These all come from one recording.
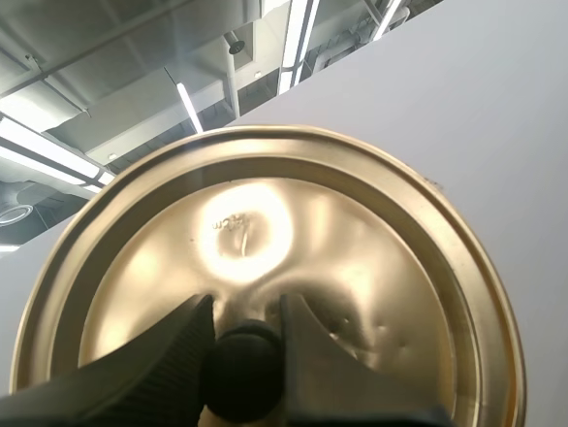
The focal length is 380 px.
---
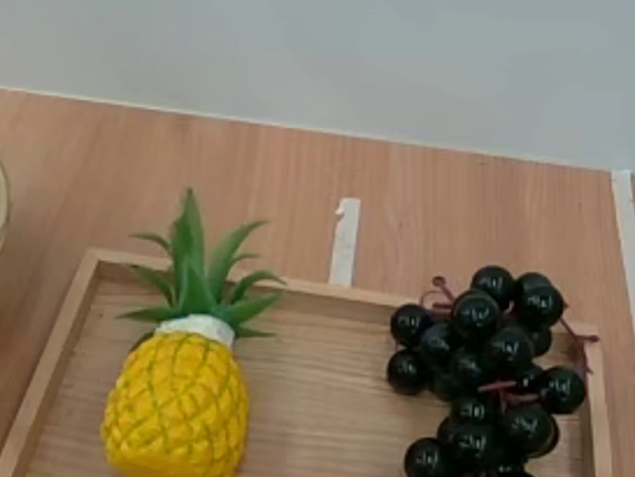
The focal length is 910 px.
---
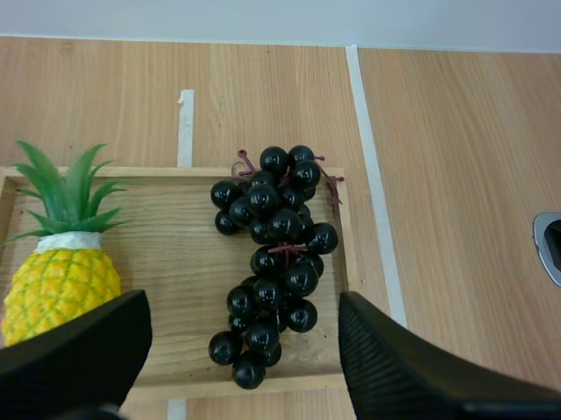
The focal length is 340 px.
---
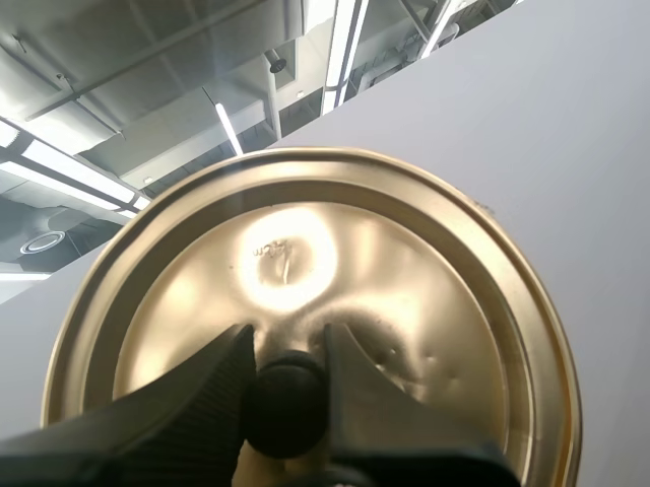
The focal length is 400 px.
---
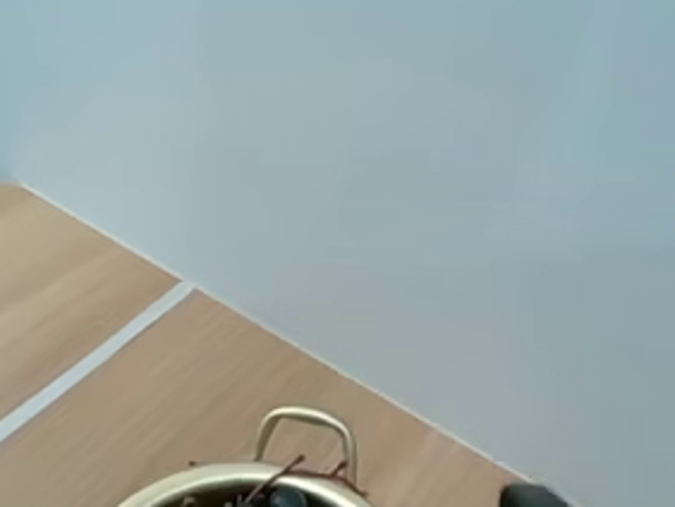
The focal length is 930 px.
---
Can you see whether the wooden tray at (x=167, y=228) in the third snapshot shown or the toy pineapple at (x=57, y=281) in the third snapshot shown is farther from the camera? wooden tray
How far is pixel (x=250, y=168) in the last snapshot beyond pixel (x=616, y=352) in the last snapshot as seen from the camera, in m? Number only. 0.10
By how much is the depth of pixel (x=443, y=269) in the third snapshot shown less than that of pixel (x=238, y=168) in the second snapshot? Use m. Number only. 0.27
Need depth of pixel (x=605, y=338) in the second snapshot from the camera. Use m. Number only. 0.47
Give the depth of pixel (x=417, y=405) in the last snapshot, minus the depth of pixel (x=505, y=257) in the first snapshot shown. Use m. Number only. 0.12
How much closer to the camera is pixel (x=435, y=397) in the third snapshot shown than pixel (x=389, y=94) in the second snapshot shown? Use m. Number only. 0.49
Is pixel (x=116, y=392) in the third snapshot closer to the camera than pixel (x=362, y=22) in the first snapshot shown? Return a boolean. True
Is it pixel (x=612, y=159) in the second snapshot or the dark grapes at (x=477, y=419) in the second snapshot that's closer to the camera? dark grapes at (x=477, y=419) in the second snapshot
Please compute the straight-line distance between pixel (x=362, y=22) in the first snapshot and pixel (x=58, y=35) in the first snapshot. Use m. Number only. 1.83
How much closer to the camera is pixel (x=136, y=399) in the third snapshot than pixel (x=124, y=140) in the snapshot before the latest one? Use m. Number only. 1.76
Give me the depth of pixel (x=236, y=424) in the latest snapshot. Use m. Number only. 0.57
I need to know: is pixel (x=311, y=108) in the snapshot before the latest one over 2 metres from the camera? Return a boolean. True
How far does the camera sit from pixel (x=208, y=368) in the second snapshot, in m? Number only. 0.36
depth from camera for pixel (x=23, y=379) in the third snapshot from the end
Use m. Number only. 0.06
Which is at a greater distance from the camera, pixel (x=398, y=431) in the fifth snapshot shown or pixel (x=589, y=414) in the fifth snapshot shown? pixel (x=398, y=431) in the fifth snapshot shown
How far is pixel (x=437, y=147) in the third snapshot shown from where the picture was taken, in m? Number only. 0.32
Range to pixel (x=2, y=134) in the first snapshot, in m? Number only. 1.48
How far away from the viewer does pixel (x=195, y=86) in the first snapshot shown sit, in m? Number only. 2.16
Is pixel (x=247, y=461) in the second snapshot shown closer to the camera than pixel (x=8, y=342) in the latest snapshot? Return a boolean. True
